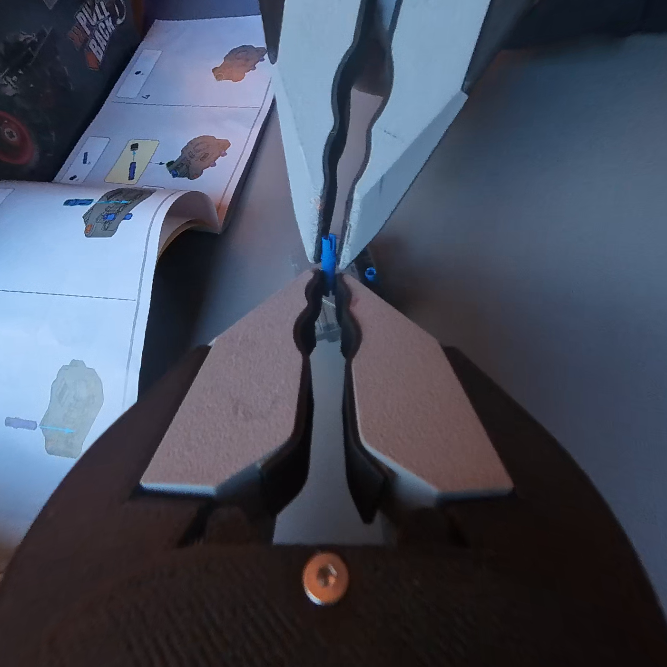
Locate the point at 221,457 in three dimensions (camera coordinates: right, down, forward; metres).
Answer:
(-0.020, 0.022, 0.071)

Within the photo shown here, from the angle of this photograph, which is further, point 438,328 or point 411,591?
point 438,328

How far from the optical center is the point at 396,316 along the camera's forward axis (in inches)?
4.20

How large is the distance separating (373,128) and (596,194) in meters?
0.151

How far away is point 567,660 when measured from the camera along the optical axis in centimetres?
4.6

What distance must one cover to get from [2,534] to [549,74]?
376mm

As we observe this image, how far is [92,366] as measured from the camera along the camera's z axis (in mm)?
164

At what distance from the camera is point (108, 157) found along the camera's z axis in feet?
0.804

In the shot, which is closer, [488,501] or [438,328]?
[488,501]

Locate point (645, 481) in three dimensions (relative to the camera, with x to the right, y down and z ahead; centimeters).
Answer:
(12.0, 5.6, 15.2)

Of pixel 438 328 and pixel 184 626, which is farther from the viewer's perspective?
pixel 438 328

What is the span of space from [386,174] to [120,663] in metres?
0.120

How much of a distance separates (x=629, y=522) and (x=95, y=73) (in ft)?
1.282

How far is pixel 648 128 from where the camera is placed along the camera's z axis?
20.9cm

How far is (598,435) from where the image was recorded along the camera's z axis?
0.524ft

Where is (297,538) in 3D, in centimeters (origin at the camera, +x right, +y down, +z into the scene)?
(-1.5, 8.1, 15.9)

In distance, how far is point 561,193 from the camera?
0.659 ft

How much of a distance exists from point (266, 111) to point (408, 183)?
0.569 feet

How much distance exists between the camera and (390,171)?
11.7 centimetres

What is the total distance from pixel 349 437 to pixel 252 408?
0.021m

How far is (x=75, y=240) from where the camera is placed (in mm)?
173
